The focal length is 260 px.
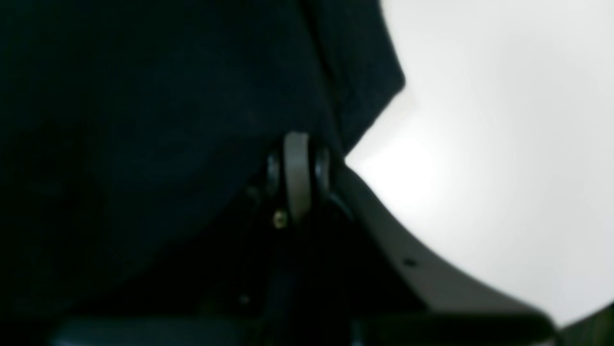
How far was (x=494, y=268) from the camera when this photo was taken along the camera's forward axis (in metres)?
0.154

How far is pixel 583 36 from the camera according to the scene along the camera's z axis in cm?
15.2

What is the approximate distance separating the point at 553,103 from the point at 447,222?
0.094m

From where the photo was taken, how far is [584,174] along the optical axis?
0.157 metres

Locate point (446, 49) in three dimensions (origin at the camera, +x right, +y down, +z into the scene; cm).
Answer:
(7.6, -6.7, 14.3)

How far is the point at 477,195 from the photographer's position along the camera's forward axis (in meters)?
0.150

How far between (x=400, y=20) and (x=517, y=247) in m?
0.147

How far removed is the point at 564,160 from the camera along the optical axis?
0.507 ft

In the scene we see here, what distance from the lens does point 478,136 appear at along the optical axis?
0.485ft

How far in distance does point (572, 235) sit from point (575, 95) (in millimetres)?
85

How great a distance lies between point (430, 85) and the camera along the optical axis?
0.470 feet

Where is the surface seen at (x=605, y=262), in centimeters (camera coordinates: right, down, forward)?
(18.9, 5.7, 16.3)

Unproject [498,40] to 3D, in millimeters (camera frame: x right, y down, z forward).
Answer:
(107, -74, 146)

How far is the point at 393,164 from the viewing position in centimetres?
14.3

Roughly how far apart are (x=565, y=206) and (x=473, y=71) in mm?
100

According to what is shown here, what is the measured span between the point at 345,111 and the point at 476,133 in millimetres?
77

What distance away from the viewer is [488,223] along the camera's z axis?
0.152 m

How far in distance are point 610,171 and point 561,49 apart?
8.1cm
